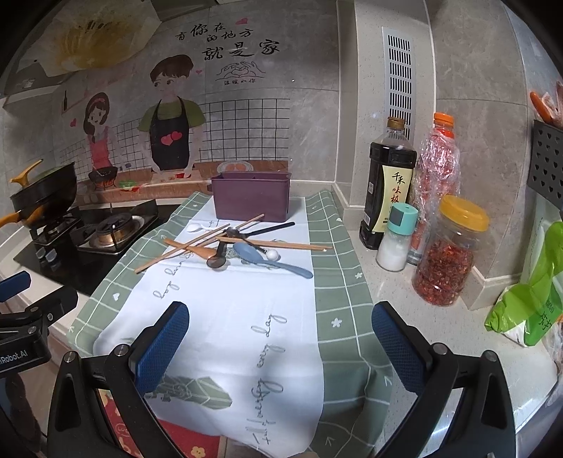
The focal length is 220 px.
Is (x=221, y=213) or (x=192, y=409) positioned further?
(x=221, y=213)

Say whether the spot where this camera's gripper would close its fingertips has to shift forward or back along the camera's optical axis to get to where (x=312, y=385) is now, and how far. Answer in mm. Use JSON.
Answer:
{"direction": "forward", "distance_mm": 46}

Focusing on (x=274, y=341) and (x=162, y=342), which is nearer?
(x=162, y=342)

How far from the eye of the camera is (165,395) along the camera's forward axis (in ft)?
0.551

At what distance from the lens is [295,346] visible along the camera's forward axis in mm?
237

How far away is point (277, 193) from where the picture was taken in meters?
0.483

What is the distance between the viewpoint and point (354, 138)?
416 mm

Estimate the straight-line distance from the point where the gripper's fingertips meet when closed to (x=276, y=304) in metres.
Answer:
0.177

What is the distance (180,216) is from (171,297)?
301mm

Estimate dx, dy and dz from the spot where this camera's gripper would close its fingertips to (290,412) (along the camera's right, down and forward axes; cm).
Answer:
(0.8, 13.0, 3.0)

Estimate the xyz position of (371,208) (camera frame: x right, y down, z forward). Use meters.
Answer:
(0.177, -0.061, 0.397)

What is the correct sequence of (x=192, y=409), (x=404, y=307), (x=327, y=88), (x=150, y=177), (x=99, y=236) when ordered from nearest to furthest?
(x=192, y=409)
(x=404, y=307)
(x=99, y=236)
(x=327, y=88)
(x=150, y=177)

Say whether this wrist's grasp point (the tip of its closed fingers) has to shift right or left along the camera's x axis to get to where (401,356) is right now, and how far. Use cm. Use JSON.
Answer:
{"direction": "right", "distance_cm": 5.0}

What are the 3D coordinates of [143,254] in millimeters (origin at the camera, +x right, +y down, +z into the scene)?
(-280, 32, 378)

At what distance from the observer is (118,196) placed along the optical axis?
2.282ft

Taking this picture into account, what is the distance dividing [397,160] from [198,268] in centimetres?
39.9

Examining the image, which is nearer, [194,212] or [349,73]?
[349,73]

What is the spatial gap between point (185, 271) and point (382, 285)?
1.107 ft

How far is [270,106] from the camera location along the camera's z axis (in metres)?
0.545

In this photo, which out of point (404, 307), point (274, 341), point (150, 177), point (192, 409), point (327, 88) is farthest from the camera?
point (150, 177)

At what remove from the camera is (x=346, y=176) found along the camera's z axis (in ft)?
1.641

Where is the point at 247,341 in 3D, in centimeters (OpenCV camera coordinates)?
(-4.1, 12.5, 24.3)

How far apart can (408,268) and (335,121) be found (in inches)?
17.83

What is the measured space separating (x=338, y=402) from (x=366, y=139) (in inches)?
18.11

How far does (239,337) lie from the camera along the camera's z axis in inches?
9.78

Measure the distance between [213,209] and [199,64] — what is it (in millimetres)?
471

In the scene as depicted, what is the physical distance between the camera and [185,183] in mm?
668
